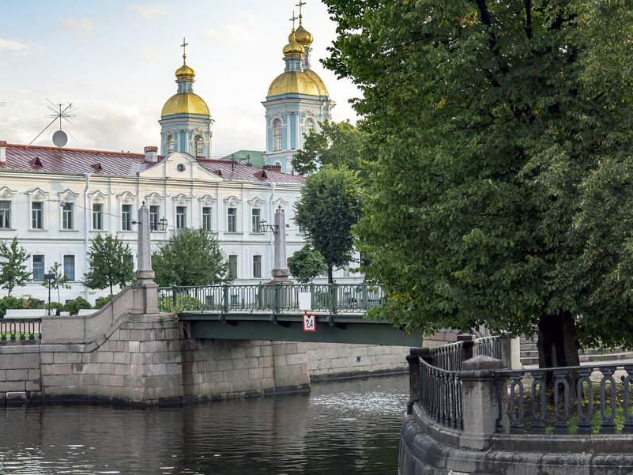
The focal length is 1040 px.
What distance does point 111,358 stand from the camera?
3390cm

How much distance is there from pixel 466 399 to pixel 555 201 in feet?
15.1

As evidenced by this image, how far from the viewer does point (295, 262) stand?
60.5 metres

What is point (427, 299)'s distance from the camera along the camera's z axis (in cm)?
1586

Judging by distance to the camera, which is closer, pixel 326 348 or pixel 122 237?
pixel 326 348

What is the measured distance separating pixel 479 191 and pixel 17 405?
2333 centimetres

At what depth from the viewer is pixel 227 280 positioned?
46789mm

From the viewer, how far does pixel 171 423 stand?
1167 inches

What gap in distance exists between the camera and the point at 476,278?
49.3 ft

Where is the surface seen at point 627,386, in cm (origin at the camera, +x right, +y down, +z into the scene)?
(294, 140, 989)

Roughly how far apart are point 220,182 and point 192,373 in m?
31.7

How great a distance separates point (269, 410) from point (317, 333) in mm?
3790

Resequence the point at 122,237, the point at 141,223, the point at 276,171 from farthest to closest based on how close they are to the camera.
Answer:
the point at 276,171
the point at 122,237
the point at 141,223

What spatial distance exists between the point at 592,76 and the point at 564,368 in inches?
214

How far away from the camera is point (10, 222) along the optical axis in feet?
185

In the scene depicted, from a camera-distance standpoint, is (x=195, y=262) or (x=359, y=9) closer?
(x=359, y=9)

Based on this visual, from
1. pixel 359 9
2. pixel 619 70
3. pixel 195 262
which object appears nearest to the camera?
pixel 619 70

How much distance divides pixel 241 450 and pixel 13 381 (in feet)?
40.2

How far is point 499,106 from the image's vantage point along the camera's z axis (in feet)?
52.5

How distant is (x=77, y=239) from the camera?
192 ft

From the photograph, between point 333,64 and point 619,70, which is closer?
point 619,70

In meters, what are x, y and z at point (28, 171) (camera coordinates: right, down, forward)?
(-15.81, -3.60, 56.86)

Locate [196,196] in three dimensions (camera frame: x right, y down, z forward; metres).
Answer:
(-7.39, -2.53, 63.90)
